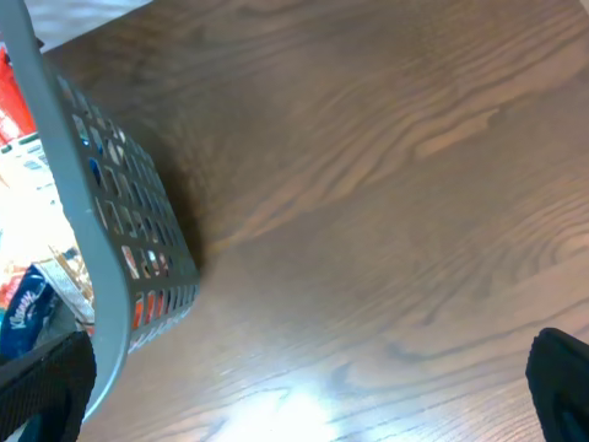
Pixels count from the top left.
- Range to the basket at (x=52, y=157)? Roughly is fine.
- In camera coordinates, the basket at (x=52, y=157) has a depth of 226 mm.
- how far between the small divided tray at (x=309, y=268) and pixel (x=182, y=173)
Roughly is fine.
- I don't see any small divided tray in this image.
